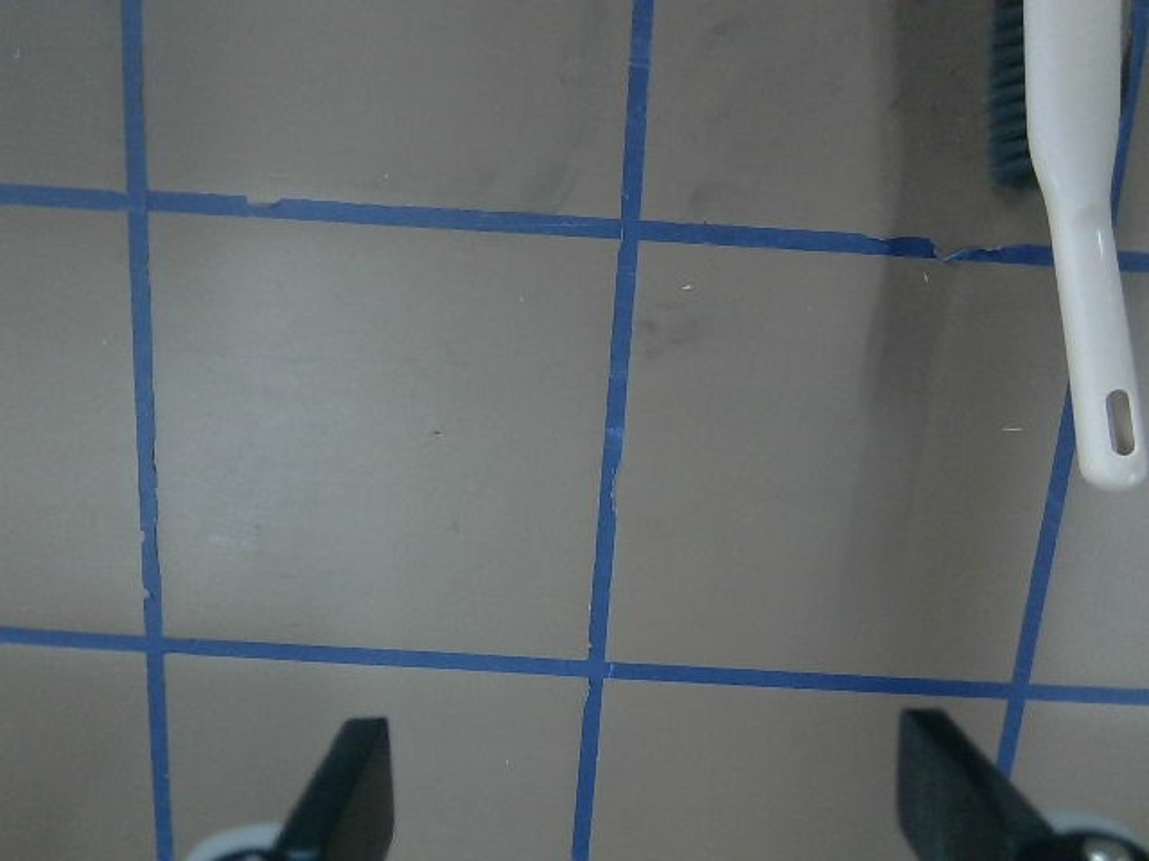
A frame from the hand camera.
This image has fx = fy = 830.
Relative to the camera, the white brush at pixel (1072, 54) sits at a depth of 34.9 cm.
